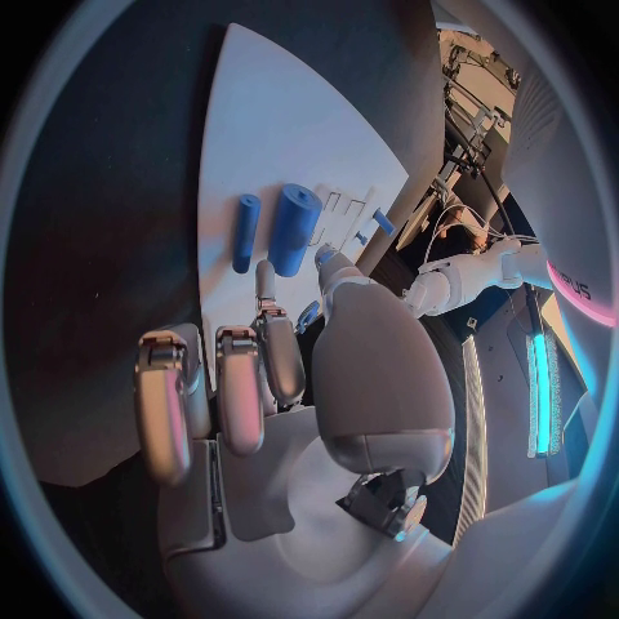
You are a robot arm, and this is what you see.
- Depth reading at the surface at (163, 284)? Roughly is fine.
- Its depth is about 102 millimetres.
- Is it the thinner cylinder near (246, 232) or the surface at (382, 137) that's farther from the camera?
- The surface at (382, 137) is the more distant one.
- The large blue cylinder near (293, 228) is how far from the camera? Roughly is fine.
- About 121 millimetres.
